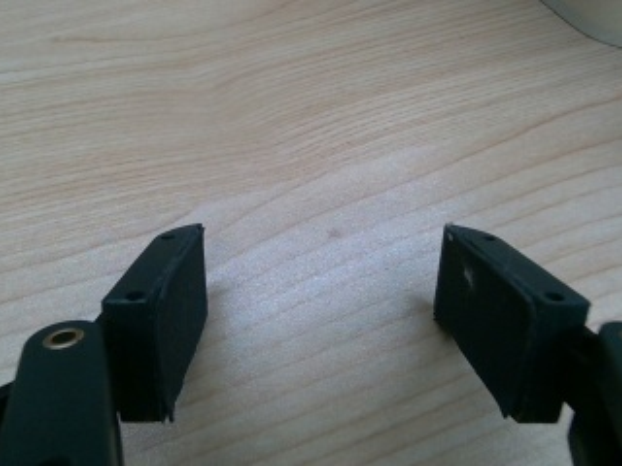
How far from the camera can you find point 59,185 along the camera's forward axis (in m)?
0.12

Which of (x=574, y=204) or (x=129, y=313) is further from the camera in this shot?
(x=574, y=204)

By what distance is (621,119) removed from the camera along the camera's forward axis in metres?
0.15

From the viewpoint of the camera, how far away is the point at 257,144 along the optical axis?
0.441ft

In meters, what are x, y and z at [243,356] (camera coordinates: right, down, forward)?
(-0.016, 0.030, 0.101)

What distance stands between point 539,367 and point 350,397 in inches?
1.70

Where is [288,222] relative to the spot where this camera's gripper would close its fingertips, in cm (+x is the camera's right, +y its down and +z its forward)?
(-0.8, -1.1, 0.7)

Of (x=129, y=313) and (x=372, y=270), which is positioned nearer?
(x=129, y=313)

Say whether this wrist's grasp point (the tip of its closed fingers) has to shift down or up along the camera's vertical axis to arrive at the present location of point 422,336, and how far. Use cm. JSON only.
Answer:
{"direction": "down", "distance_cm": 1.8}

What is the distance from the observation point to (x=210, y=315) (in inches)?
4.15

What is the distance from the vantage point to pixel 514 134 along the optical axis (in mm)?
142

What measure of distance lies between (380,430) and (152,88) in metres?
0.13

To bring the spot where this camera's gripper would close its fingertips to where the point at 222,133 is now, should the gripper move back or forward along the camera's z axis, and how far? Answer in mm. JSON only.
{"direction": "forward", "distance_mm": 22}

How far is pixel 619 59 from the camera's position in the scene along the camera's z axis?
165 millimetres

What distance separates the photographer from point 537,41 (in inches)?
6.61

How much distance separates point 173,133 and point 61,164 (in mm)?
36

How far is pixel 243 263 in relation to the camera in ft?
0.37

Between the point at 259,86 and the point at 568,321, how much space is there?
11.9cm

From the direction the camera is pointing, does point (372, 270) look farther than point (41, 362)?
Yes

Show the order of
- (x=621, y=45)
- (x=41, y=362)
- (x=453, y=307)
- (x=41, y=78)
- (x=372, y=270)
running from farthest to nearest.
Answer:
(x=621, y=45) > (x=41, y=78) > (x=372, y=270) > (x=453, y=307) > (x=41, y=362)

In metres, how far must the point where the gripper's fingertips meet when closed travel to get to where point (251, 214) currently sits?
0.02

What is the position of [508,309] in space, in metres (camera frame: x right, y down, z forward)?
(0.032, 0.013, 0.072)

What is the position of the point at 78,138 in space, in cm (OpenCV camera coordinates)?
(-7.6, -3.1, 13.2)

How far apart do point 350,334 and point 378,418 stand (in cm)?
2.0

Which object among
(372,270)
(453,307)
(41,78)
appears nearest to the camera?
(453,307)

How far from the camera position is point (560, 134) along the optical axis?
14.4cm

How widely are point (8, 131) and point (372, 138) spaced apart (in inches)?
4.71
